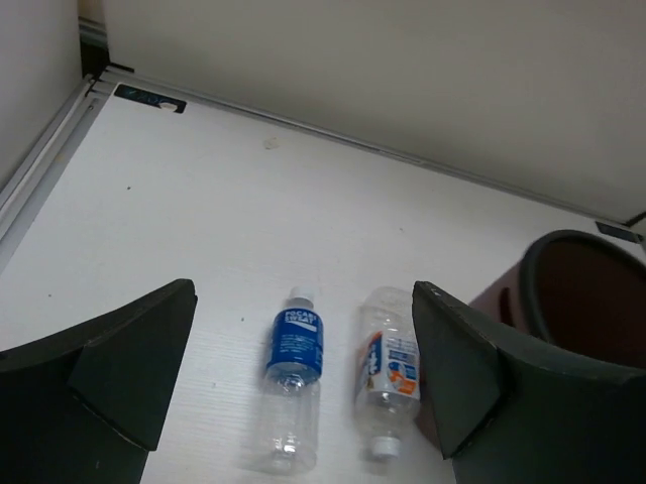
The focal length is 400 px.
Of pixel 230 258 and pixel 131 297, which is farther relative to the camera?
pixel 230 258

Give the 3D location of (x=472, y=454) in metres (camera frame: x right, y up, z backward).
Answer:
(0.037, -0.049, -0.092)

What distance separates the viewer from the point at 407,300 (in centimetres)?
51.0

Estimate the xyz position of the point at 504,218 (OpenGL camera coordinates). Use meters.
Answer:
(0.364, 0.053, -0.760)

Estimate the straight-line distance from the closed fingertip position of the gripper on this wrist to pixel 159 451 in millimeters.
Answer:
344

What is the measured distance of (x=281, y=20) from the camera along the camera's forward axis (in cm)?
61.0

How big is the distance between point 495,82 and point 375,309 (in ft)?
1.482

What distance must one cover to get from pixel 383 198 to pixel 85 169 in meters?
0.461

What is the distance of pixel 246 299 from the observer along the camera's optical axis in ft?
1.675

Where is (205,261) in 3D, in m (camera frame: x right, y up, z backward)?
(-0.145, -0.021, -0.522)

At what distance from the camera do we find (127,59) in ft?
2.226

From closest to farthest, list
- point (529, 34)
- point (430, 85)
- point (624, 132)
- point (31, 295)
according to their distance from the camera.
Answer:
point (31, 295) → point (529, 34) → point (430, 85) → point (624, 132)

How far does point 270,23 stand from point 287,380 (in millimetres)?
530

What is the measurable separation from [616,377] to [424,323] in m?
0.077

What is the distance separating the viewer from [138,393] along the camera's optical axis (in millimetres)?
105

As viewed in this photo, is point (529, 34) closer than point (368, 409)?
No

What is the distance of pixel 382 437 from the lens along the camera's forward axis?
42.6 centimetres

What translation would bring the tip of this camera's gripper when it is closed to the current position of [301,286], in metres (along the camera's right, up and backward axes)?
(-0.013, -0.036, -0.365)

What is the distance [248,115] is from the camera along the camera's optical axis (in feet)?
2.318

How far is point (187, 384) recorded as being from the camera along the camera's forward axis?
0.435 metres

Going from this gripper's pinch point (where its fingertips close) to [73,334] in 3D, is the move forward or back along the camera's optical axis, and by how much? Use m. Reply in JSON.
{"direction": "back", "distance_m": 0.057}

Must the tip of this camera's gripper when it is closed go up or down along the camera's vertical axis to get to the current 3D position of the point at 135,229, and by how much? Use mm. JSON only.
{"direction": "up", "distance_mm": 38}

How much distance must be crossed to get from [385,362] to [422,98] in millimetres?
479

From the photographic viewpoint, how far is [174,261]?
0.509 meters

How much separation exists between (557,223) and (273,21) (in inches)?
26.27

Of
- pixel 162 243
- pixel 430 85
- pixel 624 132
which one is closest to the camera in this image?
pixel 162 243

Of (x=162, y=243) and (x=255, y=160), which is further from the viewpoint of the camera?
(x=255, y=160)
